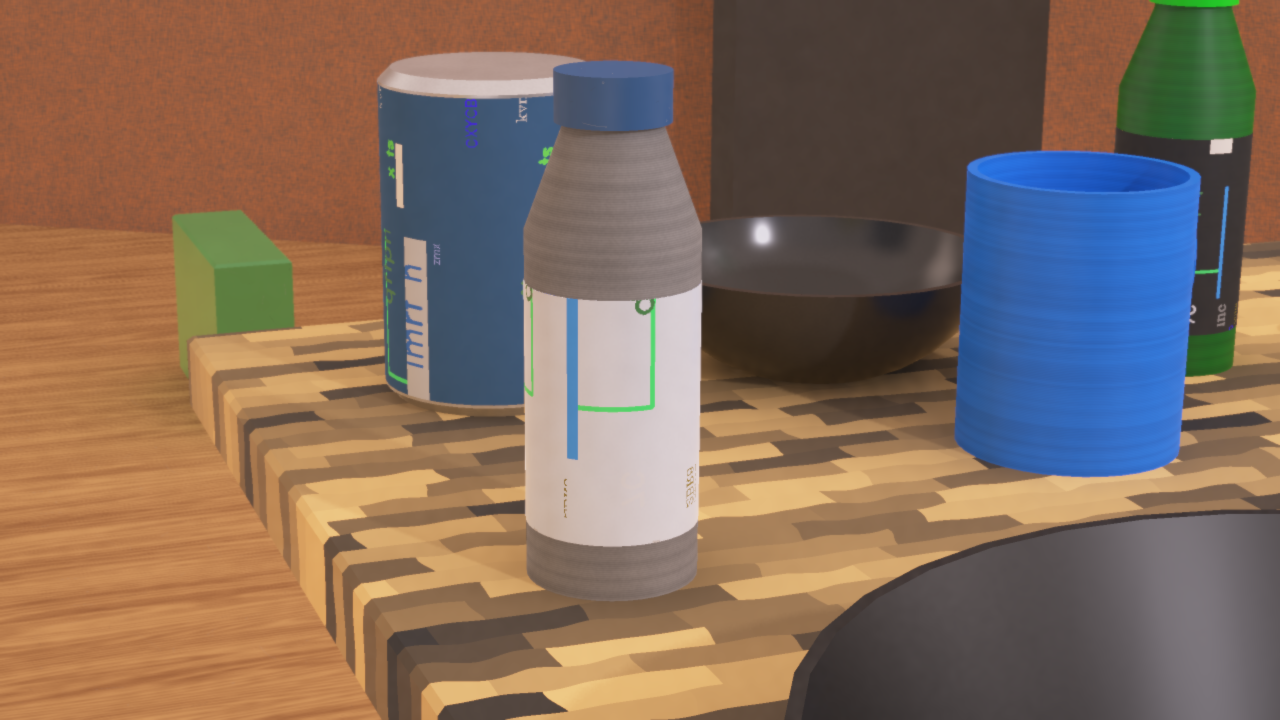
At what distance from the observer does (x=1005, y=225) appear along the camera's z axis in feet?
2.094

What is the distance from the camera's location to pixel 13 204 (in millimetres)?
3780

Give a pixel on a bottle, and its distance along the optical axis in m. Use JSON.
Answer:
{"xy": [612, 343], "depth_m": 0.532}

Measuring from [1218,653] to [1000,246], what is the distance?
19.4 cm

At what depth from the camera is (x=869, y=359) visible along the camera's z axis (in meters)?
0.717

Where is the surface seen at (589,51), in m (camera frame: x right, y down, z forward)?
(-0.082, -0.499, 3.474)

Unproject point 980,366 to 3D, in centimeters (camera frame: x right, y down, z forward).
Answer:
(10.4, 0.2, 65.7)

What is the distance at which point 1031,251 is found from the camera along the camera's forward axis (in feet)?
2.080

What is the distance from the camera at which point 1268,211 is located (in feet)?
10.835

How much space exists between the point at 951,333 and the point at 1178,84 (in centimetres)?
11.3

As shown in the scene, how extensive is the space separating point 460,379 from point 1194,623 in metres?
0.288

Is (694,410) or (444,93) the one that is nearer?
(694,410)

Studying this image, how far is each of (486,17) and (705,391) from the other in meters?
2.837

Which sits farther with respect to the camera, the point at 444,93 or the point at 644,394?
the point at 444,93

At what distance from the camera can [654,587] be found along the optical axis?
553mm

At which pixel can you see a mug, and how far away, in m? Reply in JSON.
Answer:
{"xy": [1075, 311], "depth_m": 0.633}

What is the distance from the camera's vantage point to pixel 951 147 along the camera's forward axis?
3296 mm

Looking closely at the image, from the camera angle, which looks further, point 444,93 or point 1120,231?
point 444,93

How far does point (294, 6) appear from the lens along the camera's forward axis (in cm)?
356.6
